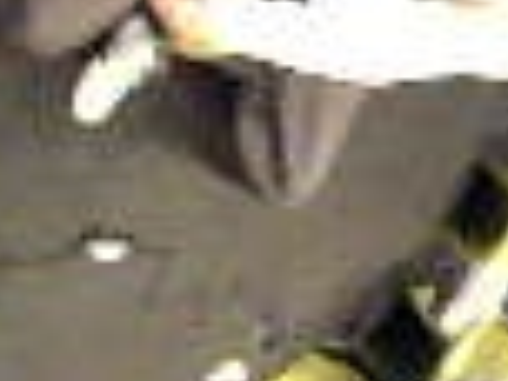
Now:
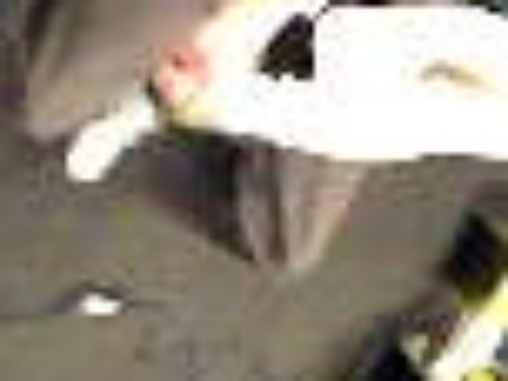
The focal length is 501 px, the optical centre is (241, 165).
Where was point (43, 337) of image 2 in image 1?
[53, 283]
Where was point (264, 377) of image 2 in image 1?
[273, 325]
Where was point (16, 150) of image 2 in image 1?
[22, 91]
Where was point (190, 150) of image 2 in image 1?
[190, 92]
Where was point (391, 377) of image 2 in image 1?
[399, 327]
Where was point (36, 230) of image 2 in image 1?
[43, 176]
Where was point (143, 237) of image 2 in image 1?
[148, 183]
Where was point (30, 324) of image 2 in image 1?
[39, 270]
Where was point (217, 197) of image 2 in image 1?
[218, 134]
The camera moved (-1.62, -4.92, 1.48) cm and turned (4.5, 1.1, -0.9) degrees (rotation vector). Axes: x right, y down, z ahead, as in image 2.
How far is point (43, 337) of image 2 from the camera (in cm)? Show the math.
Match in image 1: (53, 283)
Lens distortion: too large to triangulate
Depth ≈ 129.7 cm
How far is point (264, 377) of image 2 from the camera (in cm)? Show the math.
Match in image 1: (273, 325)
Lens distortion: too large to triangulate
Depth ≈ 206.3 cm
